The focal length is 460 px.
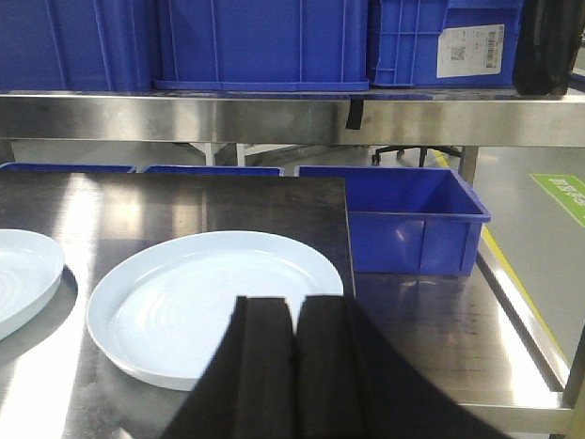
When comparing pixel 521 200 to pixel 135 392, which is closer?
pixel 135 392

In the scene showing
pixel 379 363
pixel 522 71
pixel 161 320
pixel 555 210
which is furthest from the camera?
pixel 555 210

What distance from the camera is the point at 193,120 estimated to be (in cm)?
59.7

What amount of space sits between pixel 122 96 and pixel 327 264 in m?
0.381

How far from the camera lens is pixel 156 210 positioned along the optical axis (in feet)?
1.730

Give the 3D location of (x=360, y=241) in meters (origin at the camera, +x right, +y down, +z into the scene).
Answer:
(0.165, 0.052, 1.133)

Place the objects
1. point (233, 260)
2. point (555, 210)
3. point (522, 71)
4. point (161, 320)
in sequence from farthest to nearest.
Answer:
point (555, 210) > point (522, 71) > point (233, 260) > point (161, 320)

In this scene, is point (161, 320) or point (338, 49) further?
point (338, 49)

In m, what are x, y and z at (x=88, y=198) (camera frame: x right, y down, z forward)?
(-0.241, -0.025, 0.555)

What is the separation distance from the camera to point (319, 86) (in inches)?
28.91

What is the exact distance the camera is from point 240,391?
84mm

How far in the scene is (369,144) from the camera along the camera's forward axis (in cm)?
59.7

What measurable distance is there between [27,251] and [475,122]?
507 millimetres

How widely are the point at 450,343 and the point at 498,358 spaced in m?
0.088

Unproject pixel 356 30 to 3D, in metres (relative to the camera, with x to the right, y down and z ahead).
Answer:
(0.100, -0.294, 0.717)

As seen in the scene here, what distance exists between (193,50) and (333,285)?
0.527 metres

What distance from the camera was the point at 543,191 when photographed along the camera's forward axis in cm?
233.1

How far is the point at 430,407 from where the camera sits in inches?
3.04

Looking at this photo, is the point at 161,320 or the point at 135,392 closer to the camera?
the point at 135,392

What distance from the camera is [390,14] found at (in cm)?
70.7

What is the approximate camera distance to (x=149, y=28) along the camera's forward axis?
27.80 inches

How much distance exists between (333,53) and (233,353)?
0.700 meters

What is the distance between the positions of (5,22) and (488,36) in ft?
2.301
